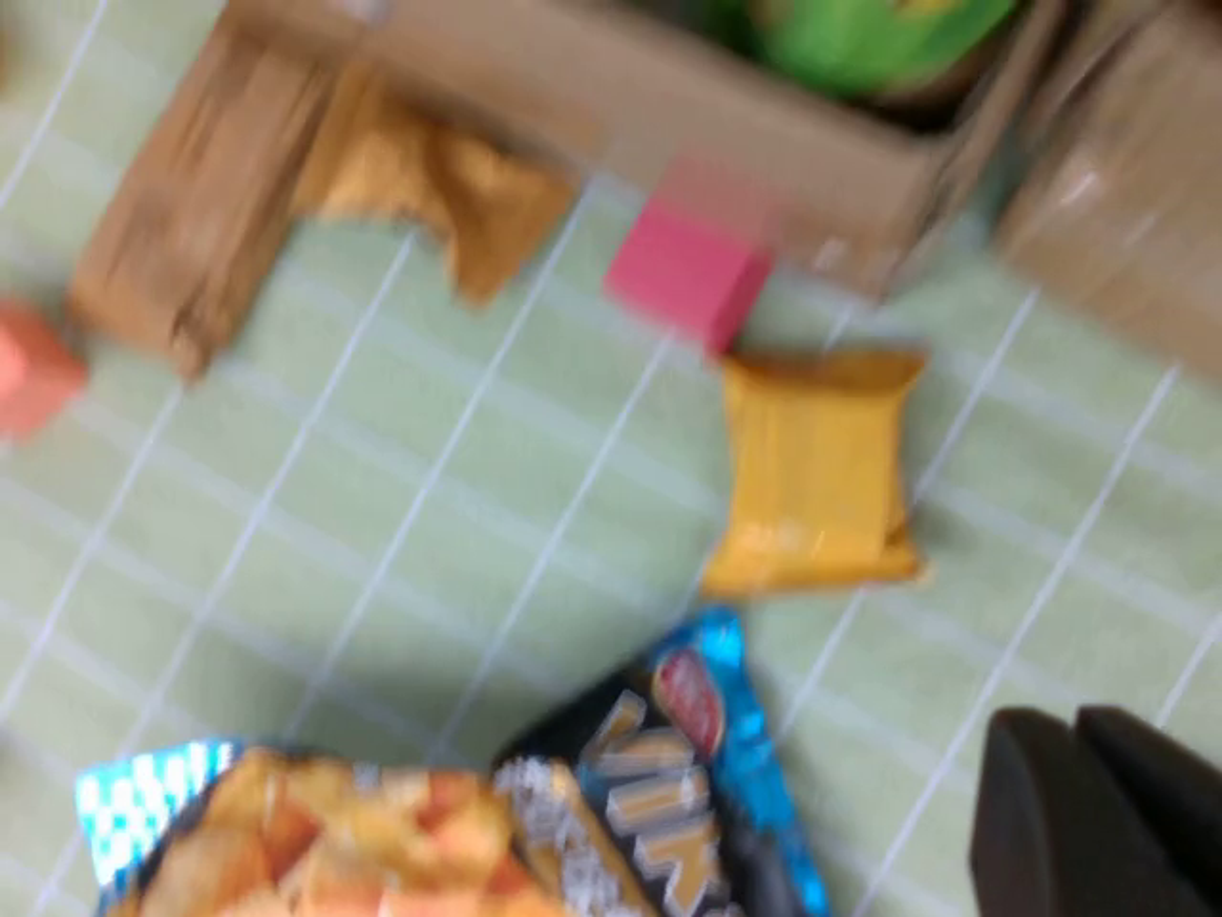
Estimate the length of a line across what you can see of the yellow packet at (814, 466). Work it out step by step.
True size ≈ 7.9 cm
Edges: (811, 587), (817, 352)
Size in the image = √((817 − 811)² + (587 − 352)²) = 235 px
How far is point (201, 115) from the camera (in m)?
0.404
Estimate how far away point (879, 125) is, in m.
0.238
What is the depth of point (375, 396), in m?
0.406
